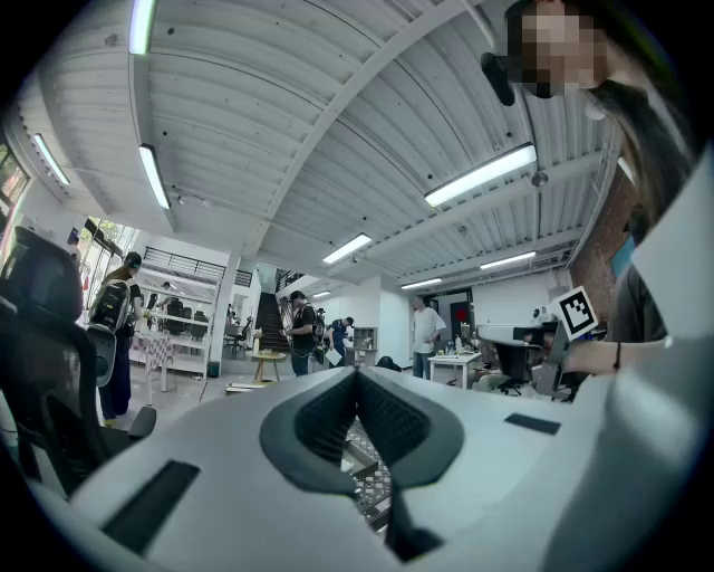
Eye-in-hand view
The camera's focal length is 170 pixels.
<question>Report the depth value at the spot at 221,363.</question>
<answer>The depth is 2.739m.</answer>
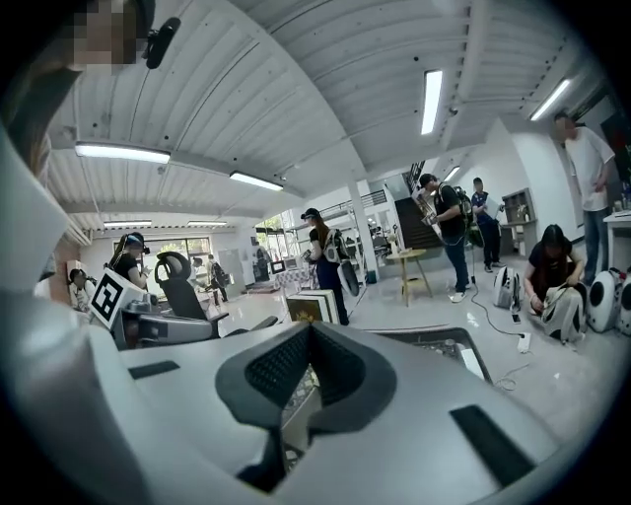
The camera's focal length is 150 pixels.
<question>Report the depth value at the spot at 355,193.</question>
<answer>The depth is 3.566m.</answer>
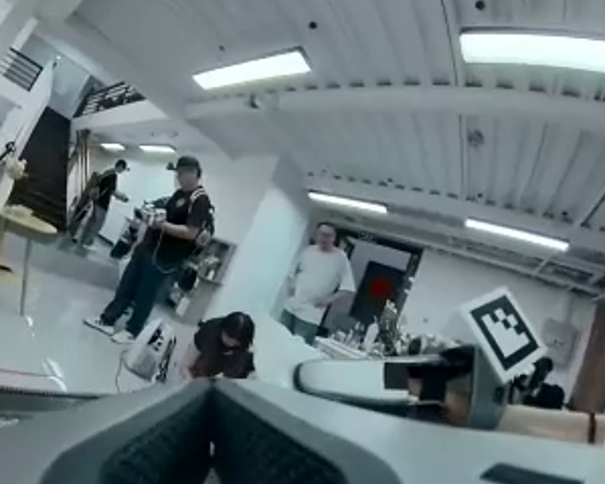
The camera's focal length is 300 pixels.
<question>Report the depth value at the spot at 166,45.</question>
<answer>The depth is 2.620m.</answer>
